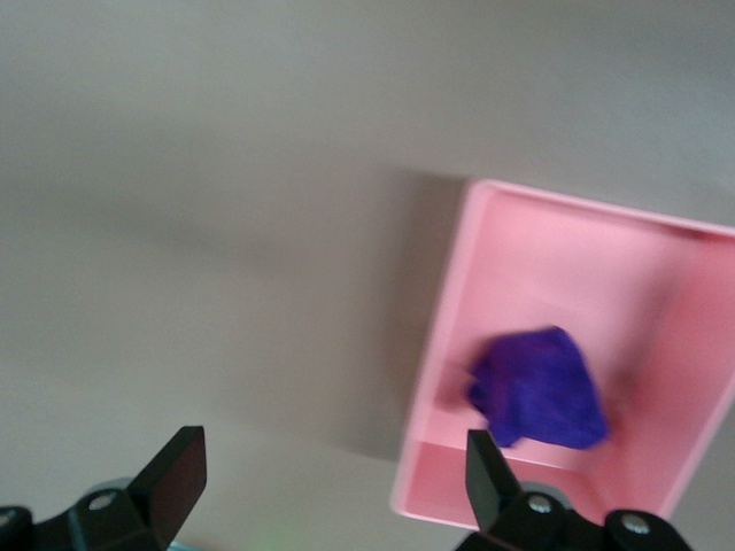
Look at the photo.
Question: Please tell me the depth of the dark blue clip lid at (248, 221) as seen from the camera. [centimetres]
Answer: Not in view

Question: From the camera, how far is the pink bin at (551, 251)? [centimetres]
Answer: 42.8

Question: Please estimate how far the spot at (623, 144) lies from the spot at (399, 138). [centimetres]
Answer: 19.9

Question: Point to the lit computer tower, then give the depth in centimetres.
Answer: Not found

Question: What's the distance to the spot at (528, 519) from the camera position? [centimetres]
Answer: 9.9

